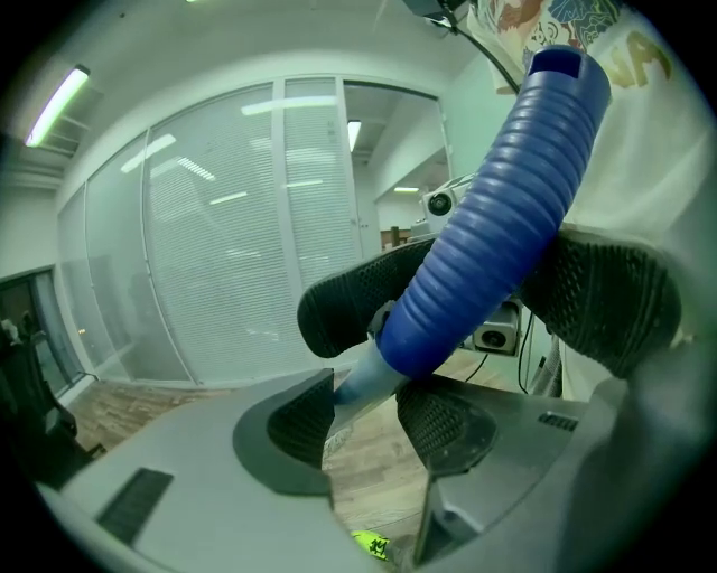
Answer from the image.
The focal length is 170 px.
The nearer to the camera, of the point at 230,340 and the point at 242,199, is the point at 242,199.
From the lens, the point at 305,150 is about 96.8 cm away.
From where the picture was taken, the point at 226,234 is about 97.1 cm away.
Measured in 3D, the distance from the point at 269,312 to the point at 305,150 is 120.6 cm.
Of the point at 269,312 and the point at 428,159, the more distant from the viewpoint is the point at 428,159.
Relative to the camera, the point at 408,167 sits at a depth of 274.9 cm.
